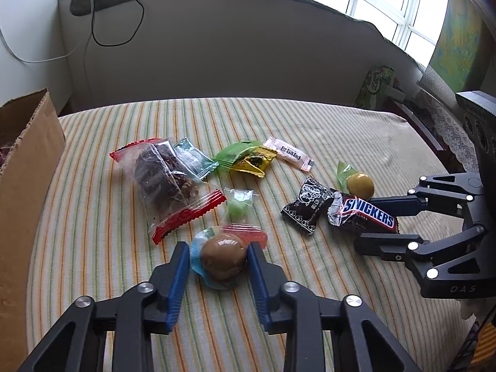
Operator: To turn away from the green wrapper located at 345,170, should the wrist camera pan right or left?
Robot: Left
Operator: Going from the bottom of the image toward the top, which do you get to later: the brown round candy located at 223,252 or the brown ball candy located at 360,186?
Robot: The brown ball candy
Operator: Suppose the brown ball candy located at 360,186 gets flicked horizontally so it leaves the picture as soon as possible. Does it go left or right?
Robot: Right
Operator: The gripper is over the brown round candy located at 223,252 and must go to the green wrapper. Which way across the image should it move, right or left?
Robot: Right
Operator: If one sentence says the brown ball candy located at 360,186 is not left of centre and another says the brown ball candy located at 360,186 is not right of centre, which sentence is wrong, the second or the first?
Robot: The second
Operator: Trimming the image from the bottom edge upward, which of the brown round candy located at 223,252 or the brown ball candy located at 360,186 stays visible longer?
Robot: The brown ball candy
